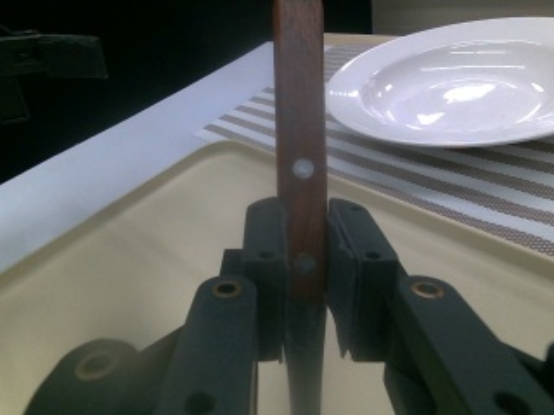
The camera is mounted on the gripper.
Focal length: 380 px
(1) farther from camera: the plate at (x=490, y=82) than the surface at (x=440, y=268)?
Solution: Yes
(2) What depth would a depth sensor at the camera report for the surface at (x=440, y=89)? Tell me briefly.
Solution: 33.2 cm.
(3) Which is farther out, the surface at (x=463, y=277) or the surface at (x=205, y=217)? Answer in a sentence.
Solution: The surface at (x=205, y=217) is deeper.
